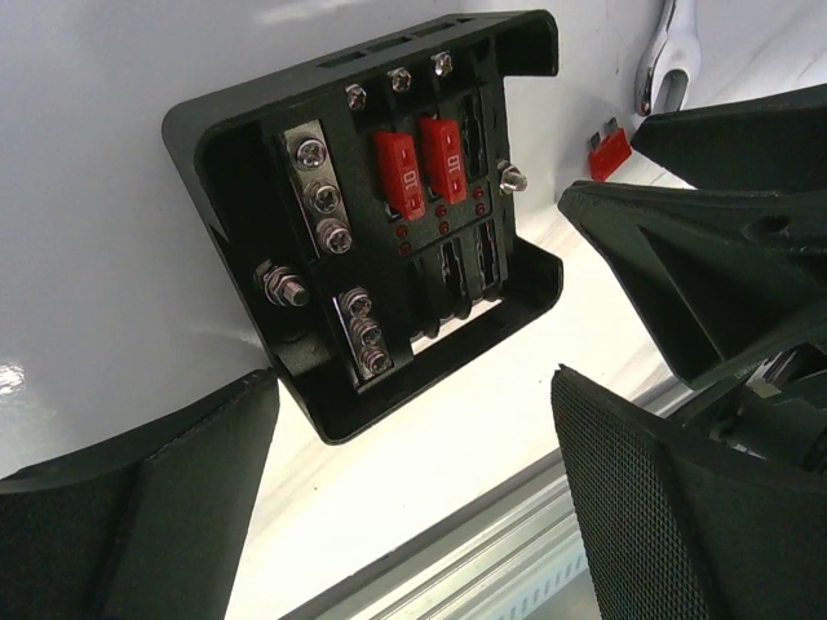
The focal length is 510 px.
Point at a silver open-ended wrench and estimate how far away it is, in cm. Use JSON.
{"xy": [669, 61], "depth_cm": 18.6}
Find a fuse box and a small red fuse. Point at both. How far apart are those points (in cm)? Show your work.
Fuse box: at (352, 177), depth ≈ 11.1 cm
Small red fuse: at (441, 132), depth ≈ 11.1 cm
Gap in the image plane ≈ 2.2 cm
Depth gap = 11.1 - 11.1 = 0.0 cm
Total distance = √(gap in the image plane² + depth gap²) = √(2.2² + 0.0²) = 2.2 cm
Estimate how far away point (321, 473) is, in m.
0.184
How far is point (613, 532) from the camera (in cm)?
10.2
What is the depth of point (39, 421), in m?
0.123
